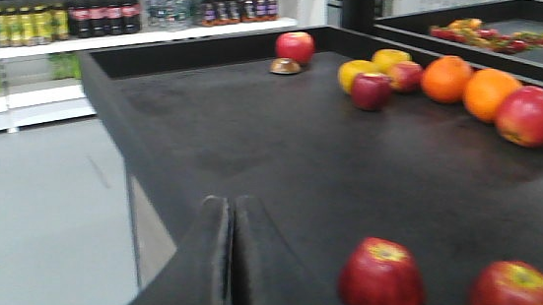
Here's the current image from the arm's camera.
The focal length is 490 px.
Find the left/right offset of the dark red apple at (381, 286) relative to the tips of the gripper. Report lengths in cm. 13.0 centimetres right
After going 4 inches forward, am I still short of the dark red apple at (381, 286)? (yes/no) yes
